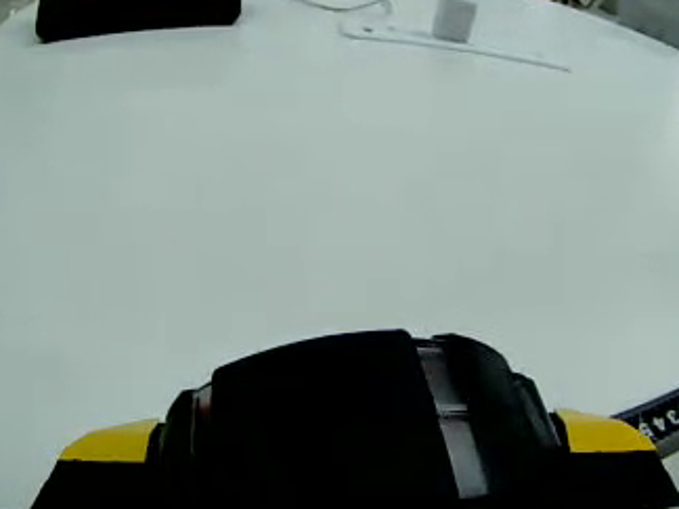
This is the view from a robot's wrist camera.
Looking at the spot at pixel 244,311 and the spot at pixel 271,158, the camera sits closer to the spot at pixel 244,311.
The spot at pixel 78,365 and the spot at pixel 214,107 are 7.9 inches apart.
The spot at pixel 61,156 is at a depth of 9.0 inches.
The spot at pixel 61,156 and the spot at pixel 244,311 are 6.4 inches apart.
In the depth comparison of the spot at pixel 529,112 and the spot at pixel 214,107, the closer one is the spot at pixel 214,107.
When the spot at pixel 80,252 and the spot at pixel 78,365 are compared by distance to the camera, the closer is the spot at pixel 78,365.
